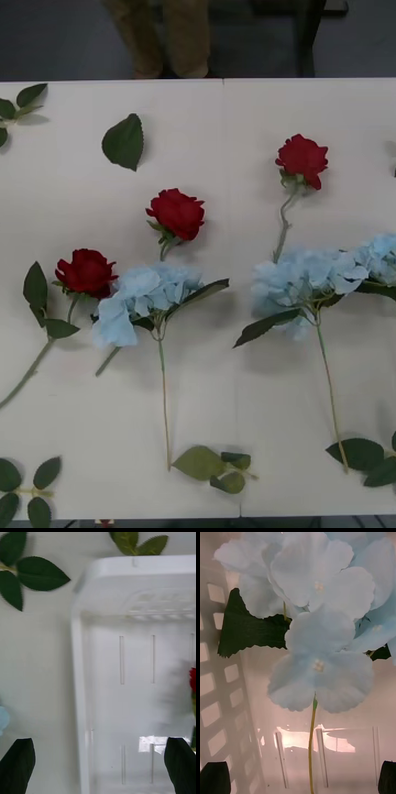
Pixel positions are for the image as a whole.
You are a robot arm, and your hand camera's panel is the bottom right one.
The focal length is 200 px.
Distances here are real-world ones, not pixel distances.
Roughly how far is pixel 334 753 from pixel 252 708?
0.356 ft

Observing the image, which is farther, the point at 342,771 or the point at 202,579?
the point at 342,771

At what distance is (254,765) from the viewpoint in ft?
0.755

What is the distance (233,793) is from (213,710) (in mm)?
85

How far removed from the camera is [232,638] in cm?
19.2

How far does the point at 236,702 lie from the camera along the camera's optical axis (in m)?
0.208

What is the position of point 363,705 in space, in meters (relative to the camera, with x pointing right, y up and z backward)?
(0.071, -0.046, -0.214)

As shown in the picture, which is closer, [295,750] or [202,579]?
[202,579]

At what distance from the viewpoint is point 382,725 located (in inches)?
8.43

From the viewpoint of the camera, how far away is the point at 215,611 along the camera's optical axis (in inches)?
7.62

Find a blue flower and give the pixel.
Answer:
(322, 602)

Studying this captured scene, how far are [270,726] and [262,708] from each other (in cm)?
2.4

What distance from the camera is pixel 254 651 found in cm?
21.8

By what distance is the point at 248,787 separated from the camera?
0.215 meters

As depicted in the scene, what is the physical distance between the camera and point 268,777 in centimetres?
24.9

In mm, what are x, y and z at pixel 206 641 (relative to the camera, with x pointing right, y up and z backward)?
(-80, 19, -178)
